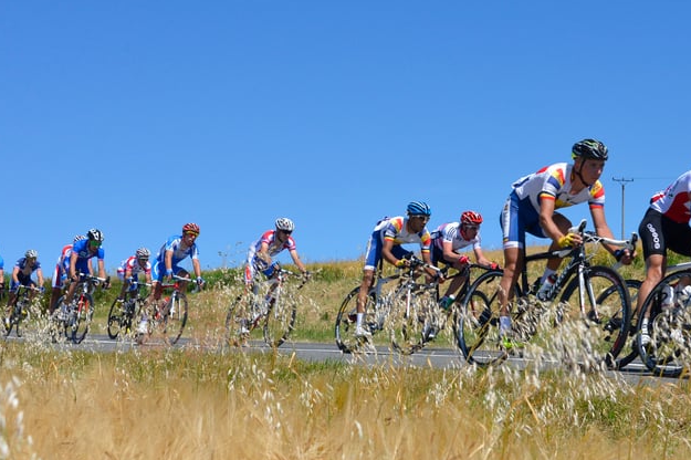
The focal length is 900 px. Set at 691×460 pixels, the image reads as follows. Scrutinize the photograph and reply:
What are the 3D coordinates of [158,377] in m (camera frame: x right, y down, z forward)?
(-1.37, 1.08, 6.60)

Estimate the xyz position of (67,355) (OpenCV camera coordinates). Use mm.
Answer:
(-2562, 1160, 8348)

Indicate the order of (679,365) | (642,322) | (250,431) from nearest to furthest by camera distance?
1. (250,431)
2. (679,365)
3. (642,322)

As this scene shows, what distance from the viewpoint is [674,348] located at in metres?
4.62

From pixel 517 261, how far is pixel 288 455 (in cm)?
701

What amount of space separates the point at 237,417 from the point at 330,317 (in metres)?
21.0

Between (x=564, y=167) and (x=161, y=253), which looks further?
(x=161, y=253)

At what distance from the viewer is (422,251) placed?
540 inches

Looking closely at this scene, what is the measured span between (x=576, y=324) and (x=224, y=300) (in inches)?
191

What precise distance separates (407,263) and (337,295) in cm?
1524

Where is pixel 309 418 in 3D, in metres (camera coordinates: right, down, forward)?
(-0.16, 0.82, 3.89)

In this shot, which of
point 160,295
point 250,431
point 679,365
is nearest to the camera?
point 250,431

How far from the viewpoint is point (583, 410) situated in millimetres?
5326

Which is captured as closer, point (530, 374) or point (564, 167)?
point (530, 374)

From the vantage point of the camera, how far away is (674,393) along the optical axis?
485cm

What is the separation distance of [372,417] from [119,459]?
1.15 m

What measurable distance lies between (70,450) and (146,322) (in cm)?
608

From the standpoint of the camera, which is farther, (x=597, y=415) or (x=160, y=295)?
(x=160, y=295)

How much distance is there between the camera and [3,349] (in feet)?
28.9

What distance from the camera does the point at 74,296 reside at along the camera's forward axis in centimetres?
2033

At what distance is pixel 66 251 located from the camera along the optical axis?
2248 cm

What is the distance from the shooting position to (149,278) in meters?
19.2

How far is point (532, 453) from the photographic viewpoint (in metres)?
3.54
